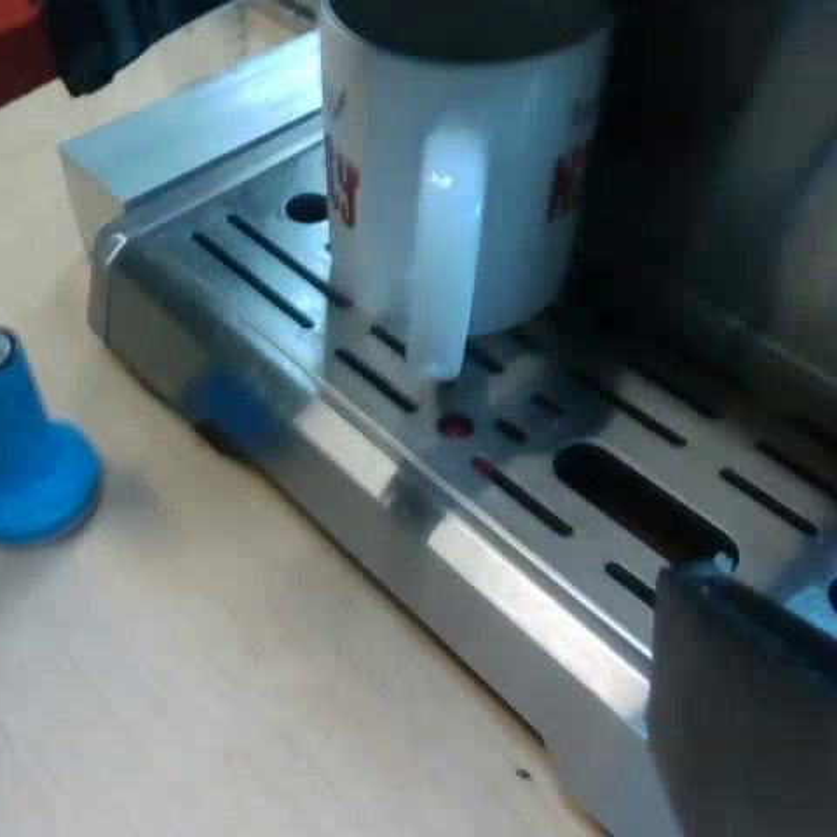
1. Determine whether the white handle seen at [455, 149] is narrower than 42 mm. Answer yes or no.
yes
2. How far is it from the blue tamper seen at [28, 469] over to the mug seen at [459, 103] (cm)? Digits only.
19.2
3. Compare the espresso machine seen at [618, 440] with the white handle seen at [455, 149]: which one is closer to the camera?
white handle
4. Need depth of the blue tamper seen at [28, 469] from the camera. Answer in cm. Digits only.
37.5
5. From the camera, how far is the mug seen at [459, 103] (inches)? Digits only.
11.4
